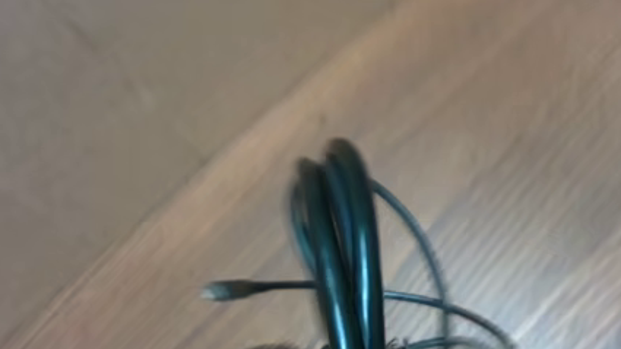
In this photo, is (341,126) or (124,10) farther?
(341,126)

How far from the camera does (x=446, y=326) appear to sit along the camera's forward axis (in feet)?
1.207

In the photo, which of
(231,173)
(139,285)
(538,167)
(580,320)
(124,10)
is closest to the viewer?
(580,320)

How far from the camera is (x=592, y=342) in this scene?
319mm

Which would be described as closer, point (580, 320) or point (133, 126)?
point (580, 320)

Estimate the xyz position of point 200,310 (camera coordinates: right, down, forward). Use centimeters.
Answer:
(-10.4, 13.1, 46.6)

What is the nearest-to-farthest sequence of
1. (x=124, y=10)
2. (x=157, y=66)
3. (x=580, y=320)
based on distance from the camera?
(x=580, y=320) → (x=124, y=10) → (x=157, y=66)

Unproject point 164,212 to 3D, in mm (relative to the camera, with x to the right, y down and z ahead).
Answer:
(-161, 44, 556)

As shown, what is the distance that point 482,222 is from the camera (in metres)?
0.403

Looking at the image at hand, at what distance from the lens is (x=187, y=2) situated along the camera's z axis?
46.4cm

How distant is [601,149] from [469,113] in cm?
13.0

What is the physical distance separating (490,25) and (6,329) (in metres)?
0.620

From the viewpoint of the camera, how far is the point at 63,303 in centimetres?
53.8

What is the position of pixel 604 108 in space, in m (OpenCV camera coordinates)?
(0.275, -0.063, 0.417)

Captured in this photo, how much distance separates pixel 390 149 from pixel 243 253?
182mm

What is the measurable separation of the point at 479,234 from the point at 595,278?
0.098 meters

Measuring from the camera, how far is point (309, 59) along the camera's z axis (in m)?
0.577

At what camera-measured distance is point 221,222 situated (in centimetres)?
51.6

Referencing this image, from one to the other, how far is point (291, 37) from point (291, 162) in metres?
0.142

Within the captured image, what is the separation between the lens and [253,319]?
44.0 centimetres

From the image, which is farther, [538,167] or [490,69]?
[490,69]

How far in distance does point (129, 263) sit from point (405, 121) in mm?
332

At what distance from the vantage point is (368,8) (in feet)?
1.929
